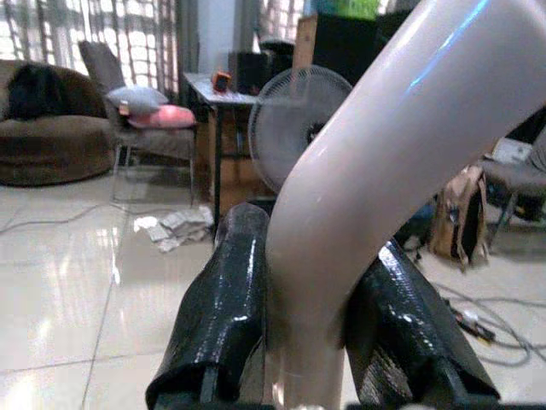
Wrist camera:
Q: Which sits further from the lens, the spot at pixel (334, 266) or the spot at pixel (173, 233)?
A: the spot at pixel (173, 233)
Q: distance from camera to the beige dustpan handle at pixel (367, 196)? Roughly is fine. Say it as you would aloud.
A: six centimetres
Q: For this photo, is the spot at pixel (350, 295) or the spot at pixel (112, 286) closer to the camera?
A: the spot at pixel (350, 295)
